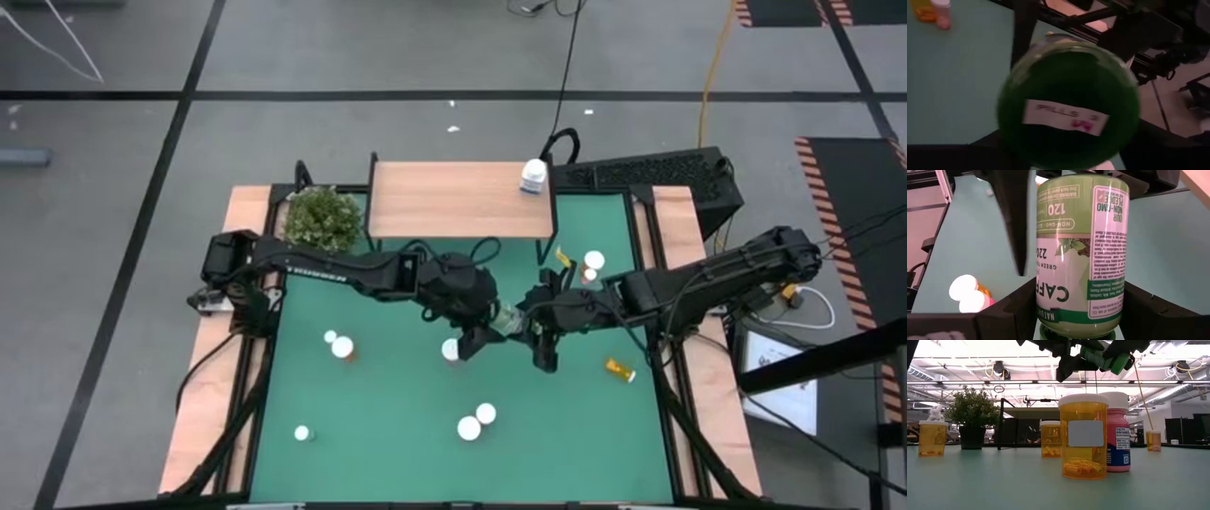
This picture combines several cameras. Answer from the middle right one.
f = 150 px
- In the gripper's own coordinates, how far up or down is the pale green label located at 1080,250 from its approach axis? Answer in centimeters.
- Around 3.4 centimetres up, I think.
